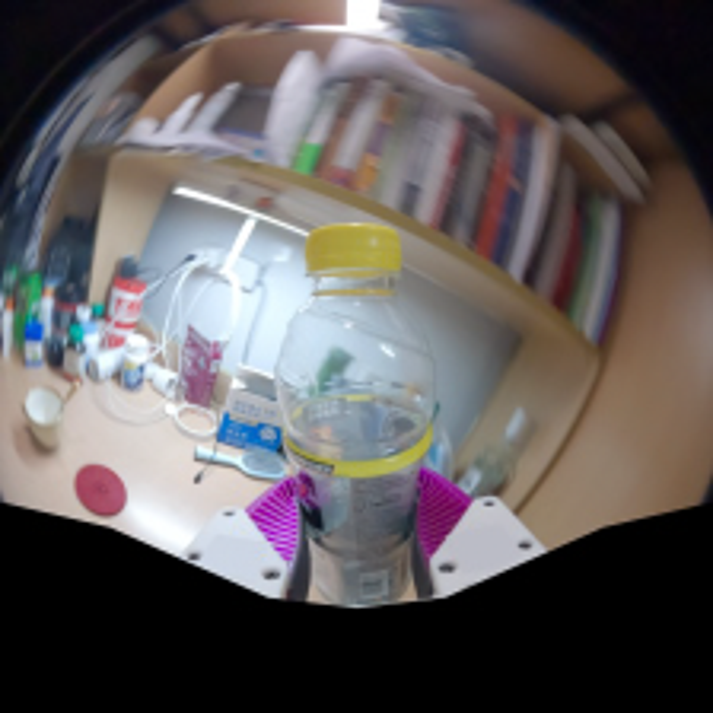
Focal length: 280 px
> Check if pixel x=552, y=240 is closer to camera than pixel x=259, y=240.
yes
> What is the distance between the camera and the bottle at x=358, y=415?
approximately 83 mm
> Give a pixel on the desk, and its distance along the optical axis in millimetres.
x=144, y=447, 347 mm
